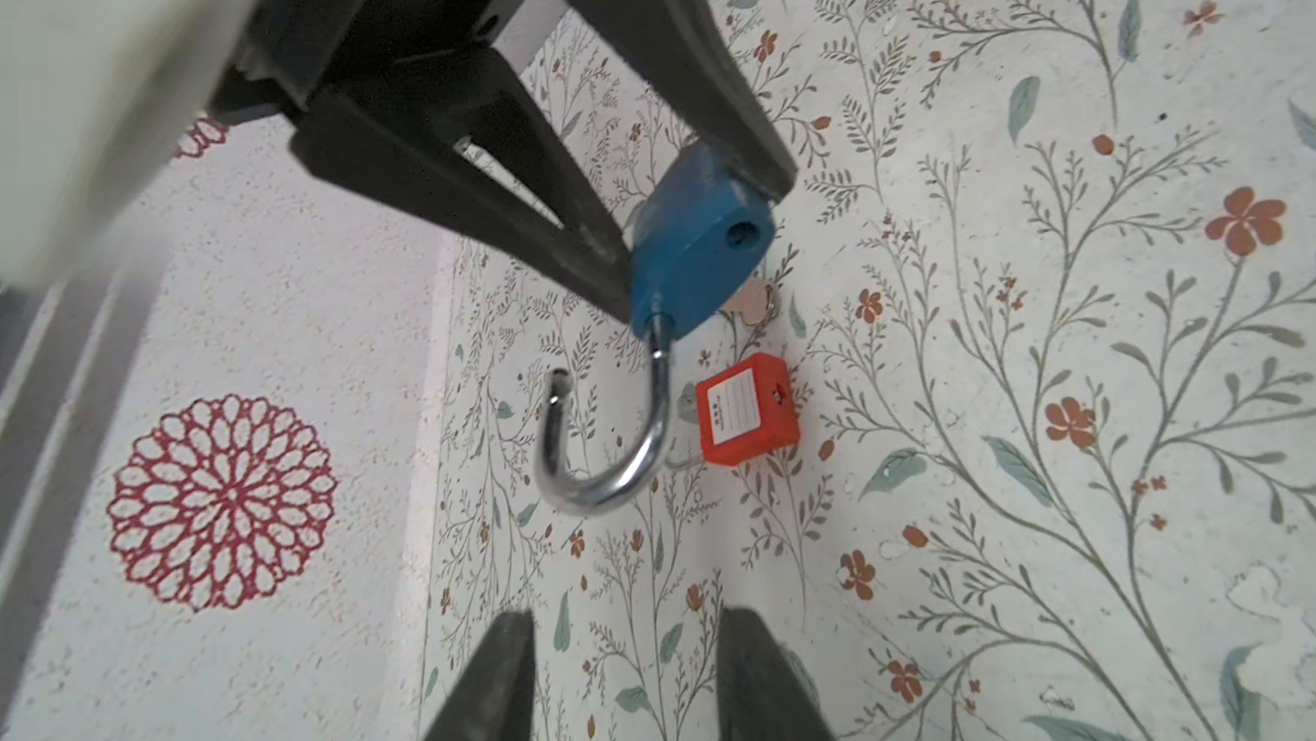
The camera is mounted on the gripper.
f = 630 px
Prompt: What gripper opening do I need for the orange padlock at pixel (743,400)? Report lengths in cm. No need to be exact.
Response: About 5cm.

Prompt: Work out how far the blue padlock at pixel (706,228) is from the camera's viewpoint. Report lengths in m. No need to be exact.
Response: About 0.12m.

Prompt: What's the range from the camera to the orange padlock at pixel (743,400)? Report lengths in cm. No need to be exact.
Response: About 30cm.

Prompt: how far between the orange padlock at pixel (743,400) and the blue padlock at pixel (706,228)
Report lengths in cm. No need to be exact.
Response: About 19cm.

